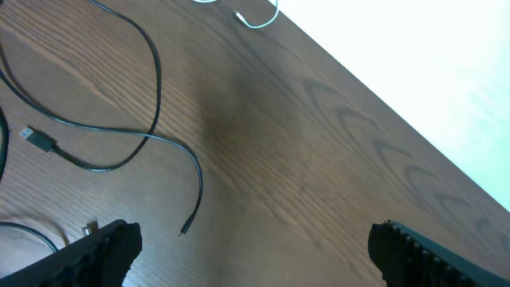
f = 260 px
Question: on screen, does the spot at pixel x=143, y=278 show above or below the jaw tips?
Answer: Below

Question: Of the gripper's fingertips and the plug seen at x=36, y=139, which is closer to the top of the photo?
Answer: The plug seen at x=36, y=139

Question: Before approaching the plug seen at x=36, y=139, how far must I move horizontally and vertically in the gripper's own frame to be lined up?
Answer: Left: 28.6 cm and down: 6.8 cm

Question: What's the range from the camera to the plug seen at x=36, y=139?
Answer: 33.2 cm

